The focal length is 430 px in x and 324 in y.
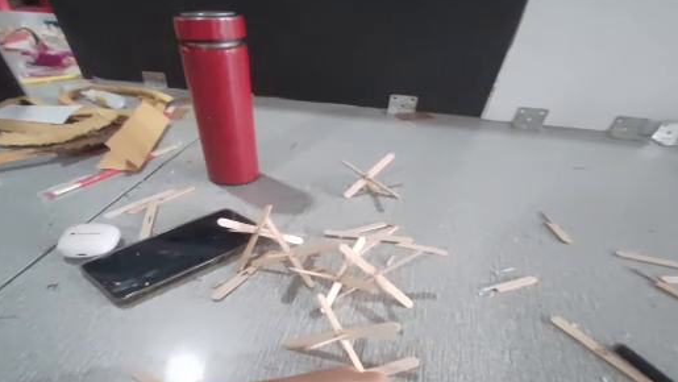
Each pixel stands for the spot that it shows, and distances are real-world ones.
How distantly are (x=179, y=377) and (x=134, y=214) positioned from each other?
26.4 centimetres

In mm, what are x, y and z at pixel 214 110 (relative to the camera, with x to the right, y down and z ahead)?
(-134, -110, 478)

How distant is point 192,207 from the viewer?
477 millimetres

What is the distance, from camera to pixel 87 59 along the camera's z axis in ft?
2.848

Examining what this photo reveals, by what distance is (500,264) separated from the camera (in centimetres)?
41.2

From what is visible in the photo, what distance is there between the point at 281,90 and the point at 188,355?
2.242ft

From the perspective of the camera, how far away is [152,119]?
2.162 feet

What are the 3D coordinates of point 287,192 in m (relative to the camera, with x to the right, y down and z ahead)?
(-0.063, 0.005, 0.523)

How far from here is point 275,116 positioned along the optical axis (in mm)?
769

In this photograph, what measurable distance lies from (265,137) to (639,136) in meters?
0.628

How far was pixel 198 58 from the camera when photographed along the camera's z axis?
1.446 ft

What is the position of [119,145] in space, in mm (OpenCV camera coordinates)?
(-292, -78, 576)

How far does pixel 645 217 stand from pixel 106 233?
23.54 inches

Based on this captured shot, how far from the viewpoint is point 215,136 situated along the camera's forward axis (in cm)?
49.6

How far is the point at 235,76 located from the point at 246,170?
13.8cm

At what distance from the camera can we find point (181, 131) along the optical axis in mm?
680

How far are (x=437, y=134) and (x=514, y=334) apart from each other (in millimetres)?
493

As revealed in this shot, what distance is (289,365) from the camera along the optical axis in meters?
0.287
